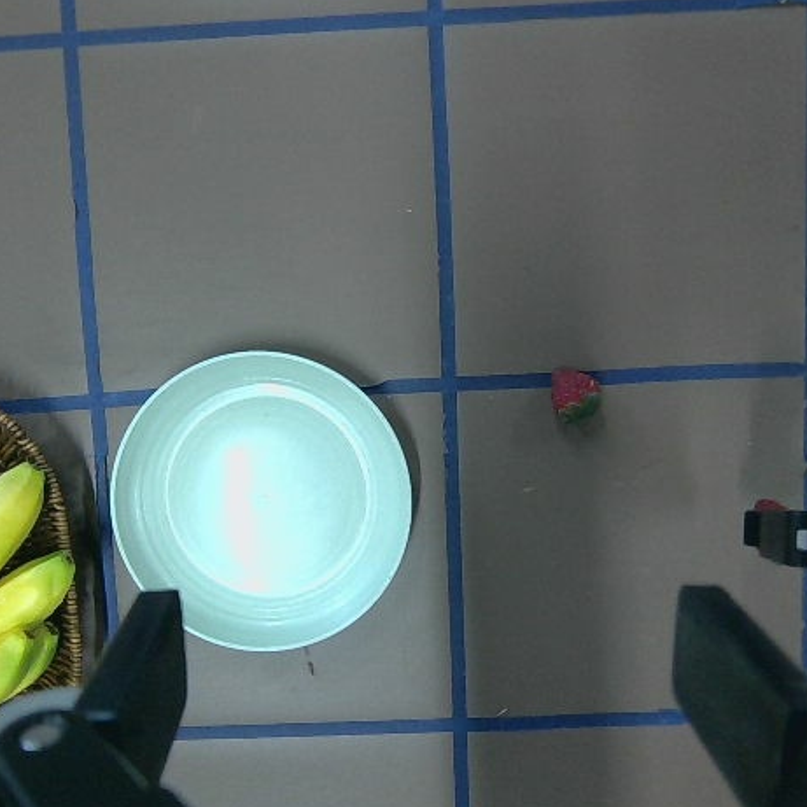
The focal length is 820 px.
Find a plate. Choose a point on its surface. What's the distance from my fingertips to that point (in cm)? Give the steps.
Where the fingertips would meet: pixel (428, 605), depth ~ 15.9 cm
Plate: pixel (259, 489), depth ~ 55.0 cm
Ahead = object depth - fingertip depth = 55.0 - 15.9 = 39.1 cm
Right of the fingertips ~ -8.5 cm
Down from the fingertips ~ 1.7 cm
Distance = sqrt(ahead**2 + right**2 + down**2) = sqrt(39.1**2 + (-8.5)**2 + 1.7**2) = 40.0 cm
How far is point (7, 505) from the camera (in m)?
0.494
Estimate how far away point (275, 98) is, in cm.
53.1
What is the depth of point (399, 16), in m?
0.525
